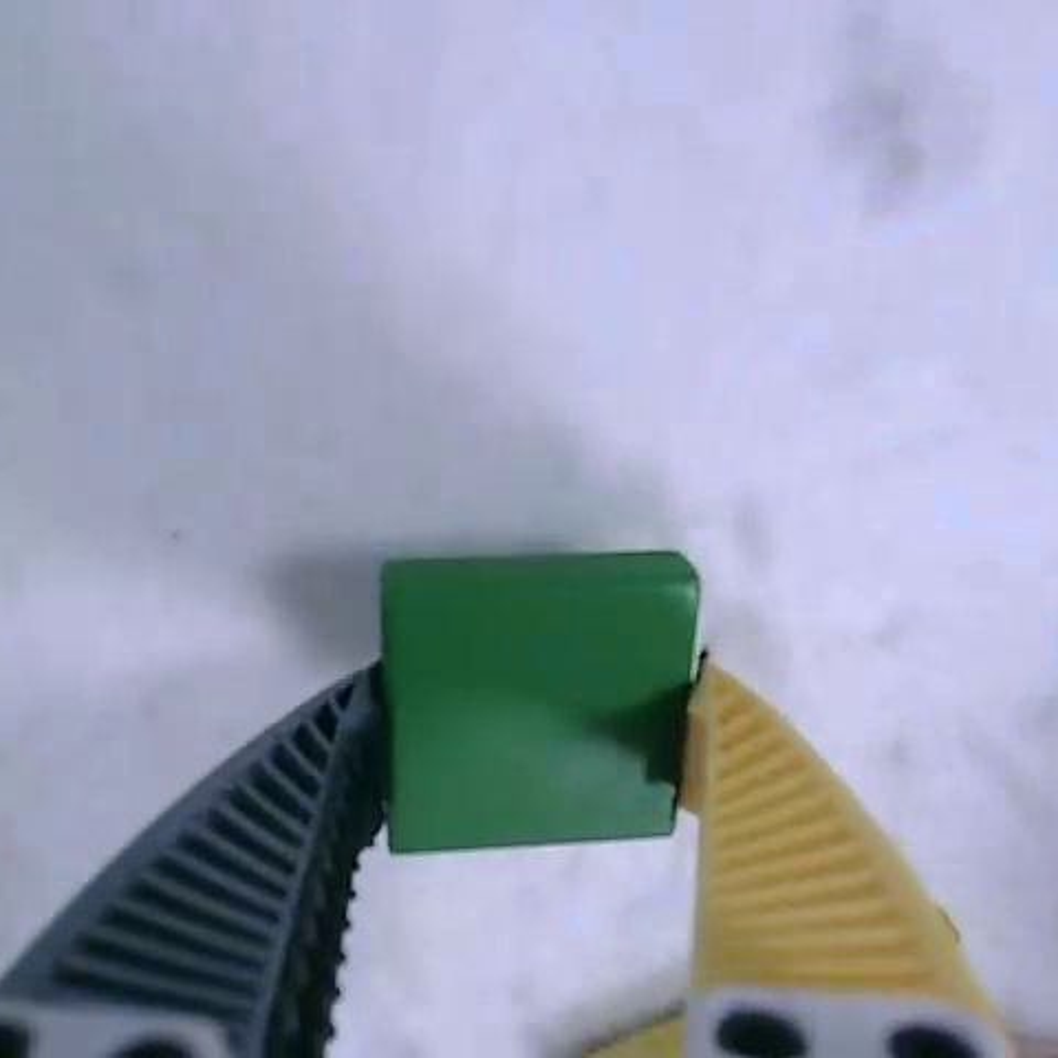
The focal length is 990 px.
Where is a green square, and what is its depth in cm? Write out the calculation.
Location: (536, 673)
Opposite edges: (389, 706), (686, 696)
Span in pixels = sqrt((686 - 389)**2 + (706 - 696)**2) = 297 px
Real span ~ 3.5 cm
Depth = focal length * real span / span in pixels = 990 * 3.5 / 297 = 11.7 cm
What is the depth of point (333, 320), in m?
0.123
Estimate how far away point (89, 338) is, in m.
0.123
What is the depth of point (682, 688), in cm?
11.9
